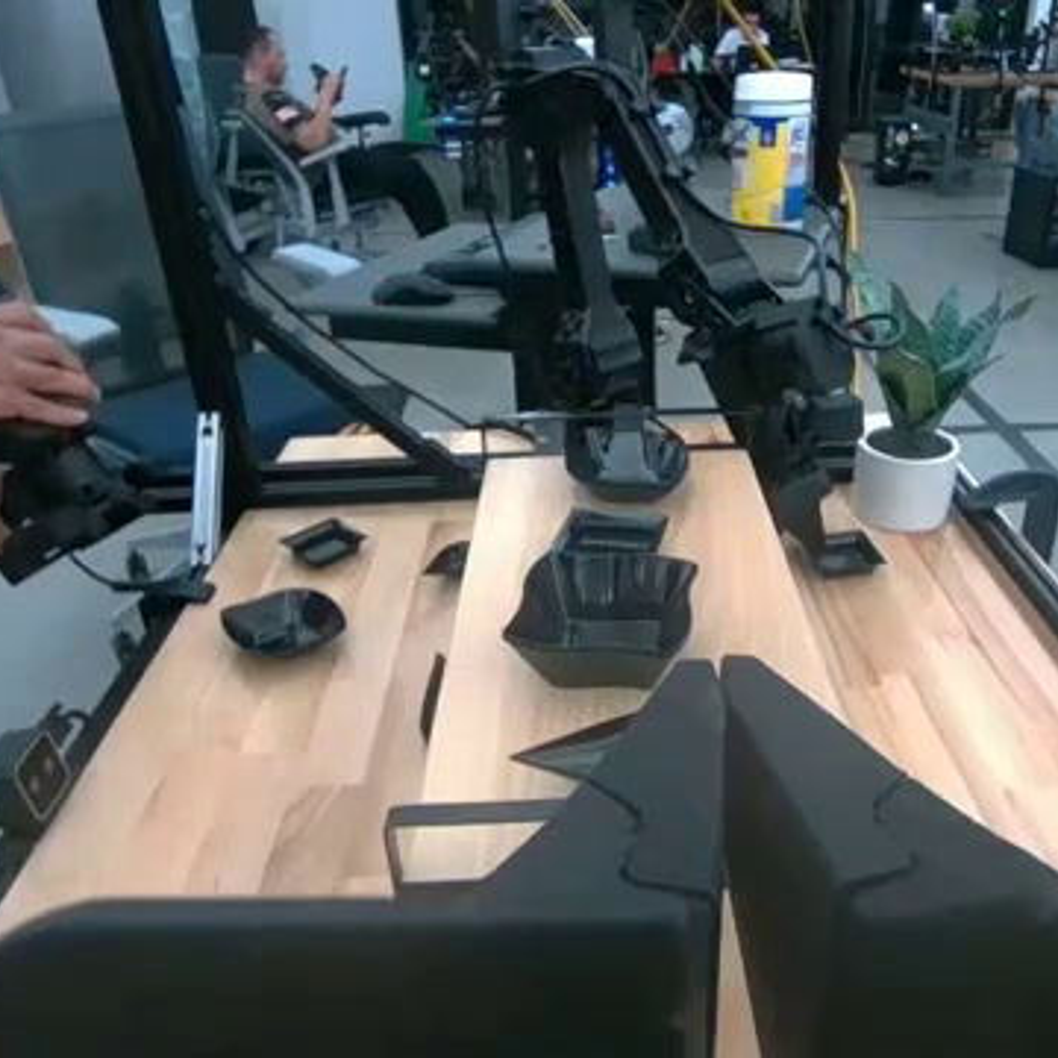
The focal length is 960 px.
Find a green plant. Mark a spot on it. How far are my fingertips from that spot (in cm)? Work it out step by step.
Where the fingertips would meet: pixel (723, 699), depth ≈ 10.9 cm
Green plant: pixel (941, 354), depth ≈ 83.2 cm
Forward = object depth - fingertip depth = 83.2 - 10.9 = 72.3 cm
Right of the fingertips ≈ 26.2 cm
Down from the fingertips ≈ -17.9 cm
Total distance = √(forward² + right² + down²) = √(72.3² + 26.2² + (-17.9)²) = 79.0 cm
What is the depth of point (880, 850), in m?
0.06
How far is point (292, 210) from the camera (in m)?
4.64
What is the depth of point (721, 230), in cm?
79.9
